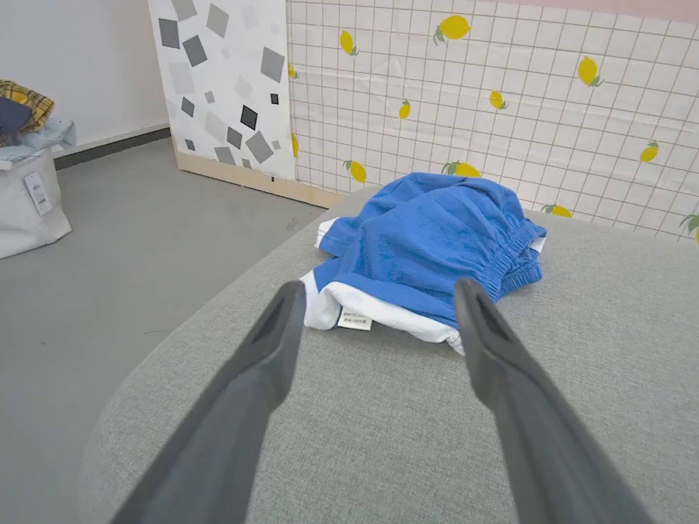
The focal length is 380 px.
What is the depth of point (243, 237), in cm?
113.0
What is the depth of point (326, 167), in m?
1.19
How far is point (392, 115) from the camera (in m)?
1.02
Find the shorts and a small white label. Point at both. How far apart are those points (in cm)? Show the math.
Shorts: at (427, 239), depth ≈ 30.8 cm
Small white label: at (354, 318), depth ≈ 28.4 cm
Offset in the image plane ≈ 8.4 cm
Depth offset = 30.8 - 28.4 = 2.4 cm
Total distance = √(offset in the image plane² + depth offset²) = √(8.4² + 2.4²) = 8.7 cm
